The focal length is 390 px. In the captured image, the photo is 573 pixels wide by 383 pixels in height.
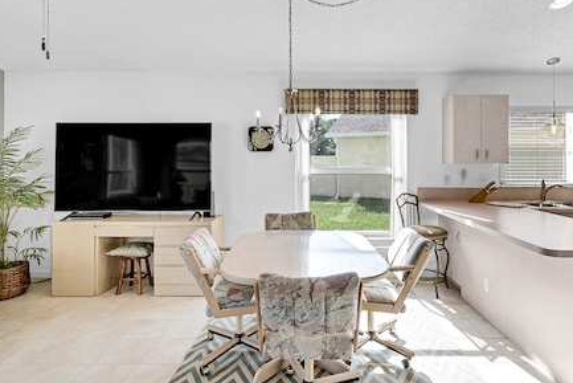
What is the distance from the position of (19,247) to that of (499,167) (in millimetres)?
5389

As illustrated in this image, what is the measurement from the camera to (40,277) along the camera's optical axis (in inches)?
182

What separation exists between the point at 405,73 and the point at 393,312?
278 centimetres

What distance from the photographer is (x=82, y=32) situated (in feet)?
11.5

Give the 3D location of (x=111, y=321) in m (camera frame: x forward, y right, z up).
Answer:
(3.45, -1.43, -1.06)

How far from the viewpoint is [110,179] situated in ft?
13.9

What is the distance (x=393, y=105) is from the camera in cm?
414

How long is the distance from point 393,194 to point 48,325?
3.46 metres

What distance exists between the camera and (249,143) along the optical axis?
434cm

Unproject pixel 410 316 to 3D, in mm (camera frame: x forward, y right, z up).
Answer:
(3338, 1055, -1033)

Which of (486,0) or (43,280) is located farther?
(43,280)

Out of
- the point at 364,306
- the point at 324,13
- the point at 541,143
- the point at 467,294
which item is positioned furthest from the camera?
the point at 541,143

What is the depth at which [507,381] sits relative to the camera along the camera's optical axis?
2.36 metres

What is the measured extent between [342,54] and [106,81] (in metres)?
2.62

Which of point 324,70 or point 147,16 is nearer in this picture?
point 147,16

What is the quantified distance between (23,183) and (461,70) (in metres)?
4.84

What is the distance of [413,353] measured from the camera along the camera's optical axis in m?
2.58

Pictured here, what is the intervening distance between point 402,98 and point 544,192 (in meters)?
1.78

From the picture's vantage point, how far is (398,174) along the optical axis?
14.4 feet

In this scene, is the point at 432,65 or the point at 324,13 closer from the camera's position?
the point at 324,13

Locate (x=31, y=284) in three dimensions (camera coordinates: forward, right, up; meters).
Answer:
(4.46, -2.70, -0.96)

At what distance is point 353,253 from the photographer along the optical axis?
8.37ft

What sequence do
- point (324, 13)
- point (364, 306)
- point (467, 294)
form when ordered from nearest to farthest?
point (364, 306) → point (324, 13) → point (467, 294)
